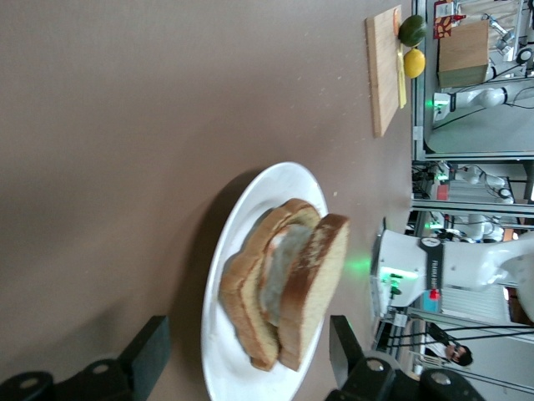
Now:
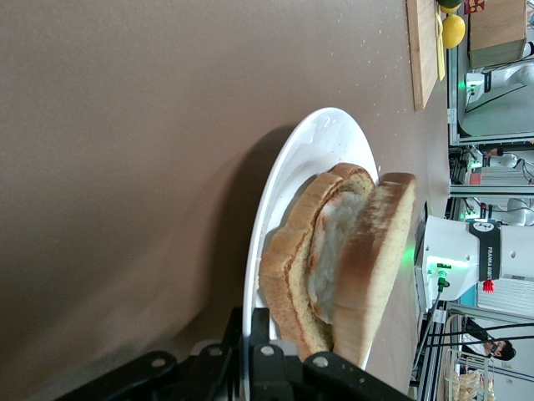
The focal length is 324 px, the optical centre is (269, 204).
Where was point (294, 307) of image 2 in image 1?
[247, 314]
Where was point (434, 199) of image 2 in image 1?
[394, 213]
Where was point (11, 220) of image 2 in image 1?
[62, 261]
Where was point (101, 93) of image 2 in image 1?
[116, 172]
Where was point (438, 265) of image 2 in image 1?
[391, 275]
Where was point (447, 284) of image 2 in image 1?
[399, 292]
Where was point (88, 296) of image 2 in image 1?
[103, 307]
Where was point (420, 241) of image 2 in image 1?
[377, 253]
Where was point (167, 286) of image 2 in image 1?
[154, 299]
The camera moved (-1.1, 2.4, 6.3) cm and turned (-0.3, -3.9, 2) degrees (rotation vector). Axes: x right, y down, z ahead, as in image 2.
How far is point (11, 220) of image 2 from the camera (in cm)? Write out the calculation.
Match in image 1: (62, 261)
Lens distortion: small
Without the rotation = (62, 261) rotated by (0.3, 3.9, -2) degrees = (94, 264)
Disparity in x = 94 - 11 = 83 px
Pixels from centre = 94 - 269 = -175 px
Depth = (focal length × move right - pixels from centre × move ahead) / disparity = (324 × (-1.1) - (-175) × 6.3) / 83 = (-356.4 - (-1102.5)) / 83 = 746.1 / 83 = 9.0 cm
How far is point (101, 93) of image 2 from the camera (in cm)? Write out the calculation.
Match in image 1: (116, 172)
Lens distortion: small
Without the rotation = (116, 172) rotated by (0.3, 3.9, -2) degrees = (141, 176)
Disparity in y = 176 - 93 = 83 px
Pixels from centre = 176 - 204 = -28 px
Depth = (focal length × move down - pixels from centre × move ahead) / disparity = (324 × 2.4 - (-28) × 6.3) / 83 = (777.6 - (-176.4)) / 83 = 954 / 83 = 11.5 cm
